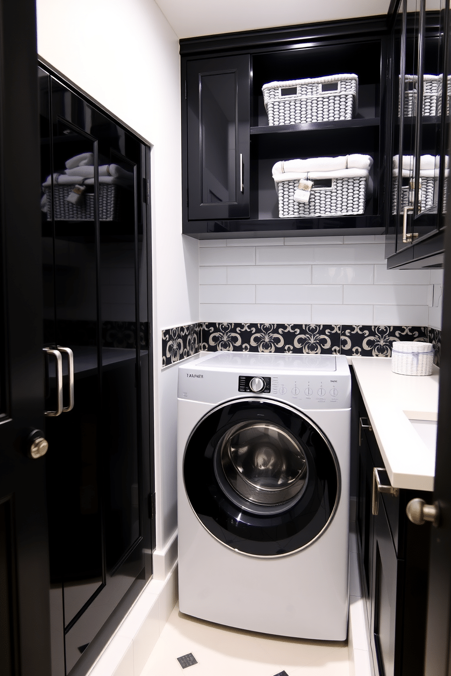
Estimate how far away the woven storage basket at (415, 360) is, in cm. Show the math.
Edge pixels: (391, 357), (433, 357)
Physical span ≈ 17.1 cm
Apparent span = 433 - 391 = 42 px
Focal length ≈ 450 px
Depth = focal length · physical span / apparent span = 450 · 17.1 / 42 = 183.2 cm
